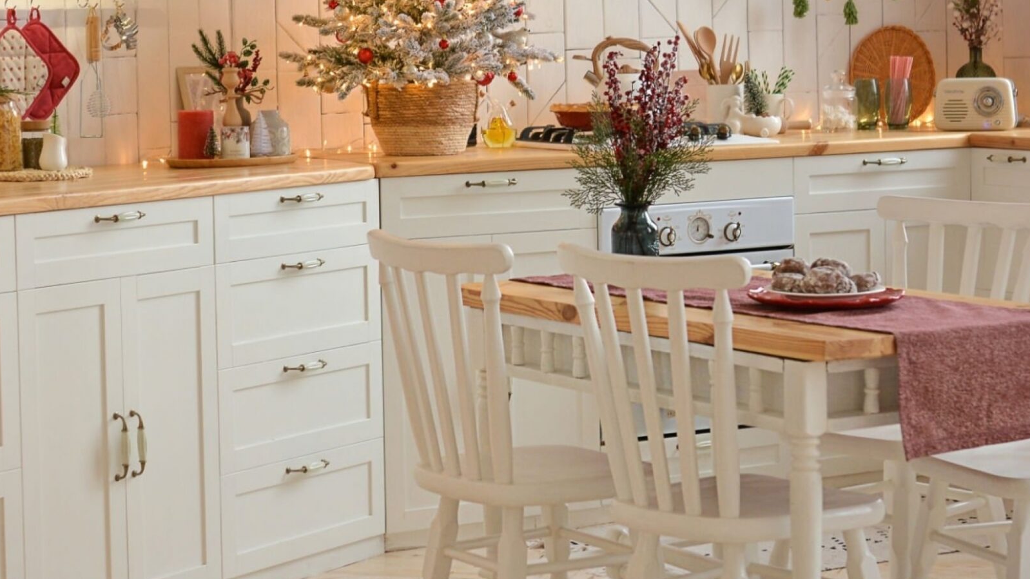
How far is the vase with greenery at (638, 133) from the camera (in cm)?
320.9
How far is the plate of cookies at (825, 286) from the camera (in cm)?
291.4
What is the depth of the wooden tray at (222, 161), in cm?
419.9
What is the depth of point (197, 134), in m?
4.242
